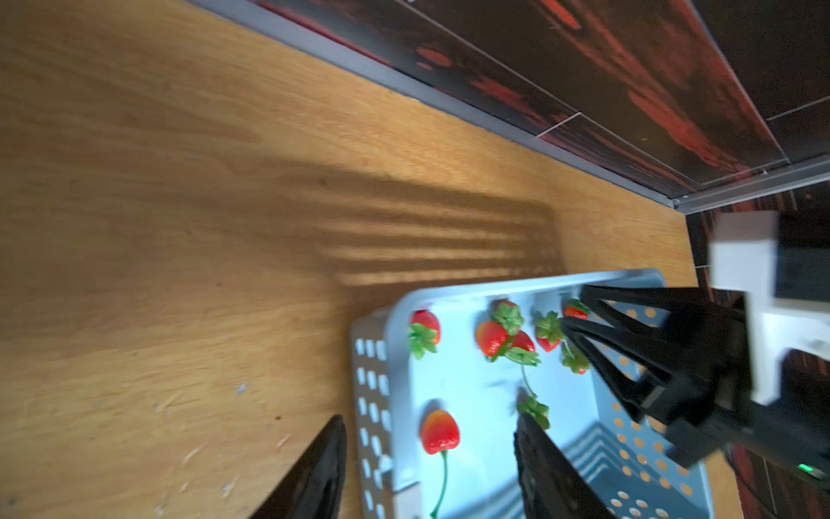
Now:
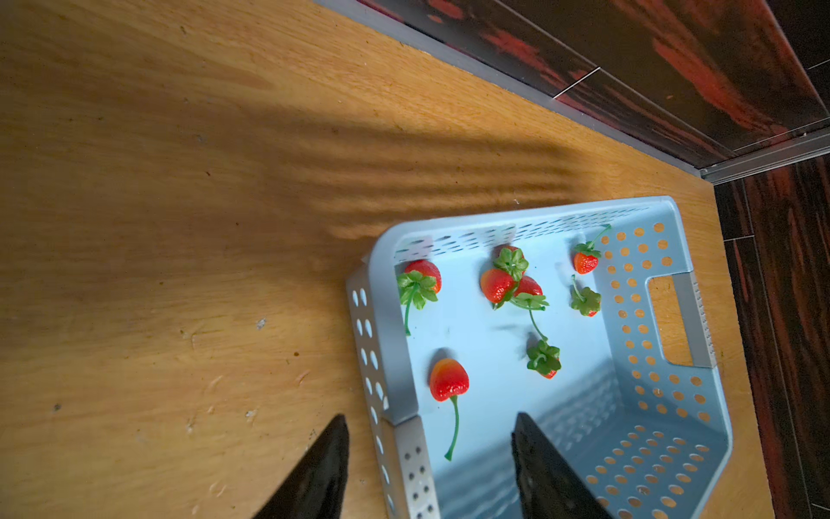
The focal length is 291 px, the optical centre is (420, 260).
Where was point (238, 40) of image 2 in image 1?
[225, 94]
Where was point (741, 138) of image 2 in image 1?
[708, 174]
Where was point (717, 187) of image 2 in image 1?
[688, 216]
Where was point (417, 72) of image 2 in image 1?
[406, 118]
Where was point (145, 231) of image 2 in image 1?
[119, 299]
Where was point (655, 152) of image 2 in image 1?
[631, 185]
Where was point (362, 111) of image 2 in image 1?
[351, 160]
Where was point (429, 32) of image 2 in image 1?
[418, 78]
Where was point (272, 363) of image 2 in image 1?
[252, 430]
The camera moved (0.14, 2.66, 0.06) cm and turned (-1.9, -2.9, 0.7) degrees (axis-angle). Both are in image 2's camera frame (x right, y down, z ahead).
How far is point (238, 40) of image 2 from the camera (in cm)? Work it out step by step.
In image 1: (225, 94)
Lens distortion: small, but non-square pixels can throw off triangulation
Estimated depth ~ 17.2 cm
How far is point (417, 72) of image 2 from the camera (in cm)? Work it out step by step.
In image 1: (406, 118)
Lens distortion: small, but non-square pixels can throw off triangulation
Estimated depth ~ 24.1 cm
